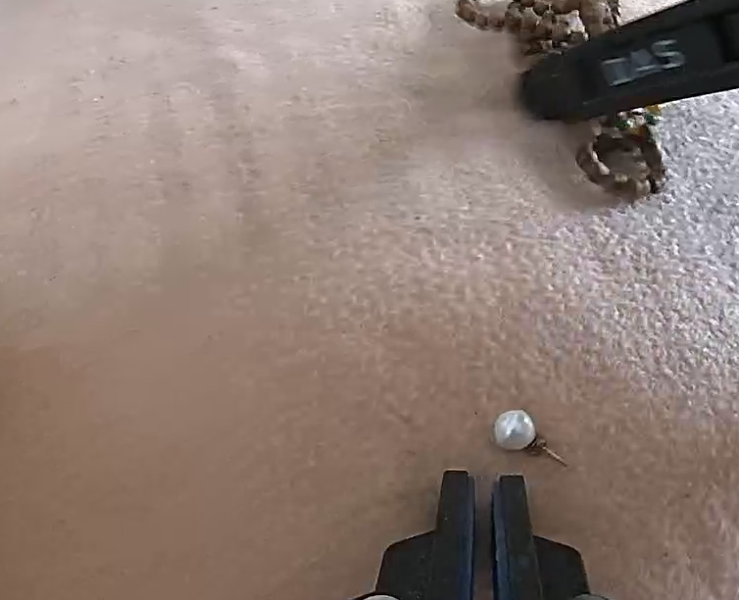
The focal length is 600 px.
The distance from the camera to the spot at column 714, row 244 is 0.157 m.
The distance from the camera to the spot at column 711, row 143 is 0.182 m.
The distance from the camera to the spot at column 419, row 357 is 0.140 m.
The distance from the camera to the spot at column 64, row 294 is 0.152 m.
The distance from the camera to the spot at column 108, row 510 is 0.121 m.
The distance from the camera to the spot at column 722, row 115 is 0.192 m.
